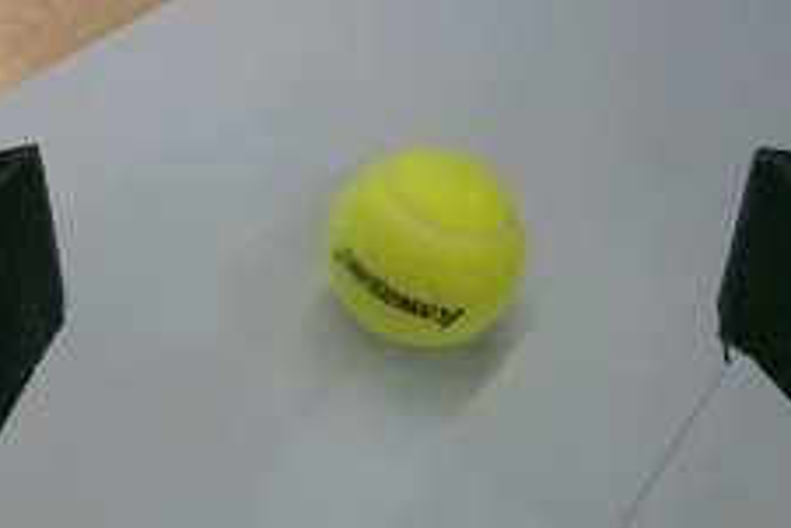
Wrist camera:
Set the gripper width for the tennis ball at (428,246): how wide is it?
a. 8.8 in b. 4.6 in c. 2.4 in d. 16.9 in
c.
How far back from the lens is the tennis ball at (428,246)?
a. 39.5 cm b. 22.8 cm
b.
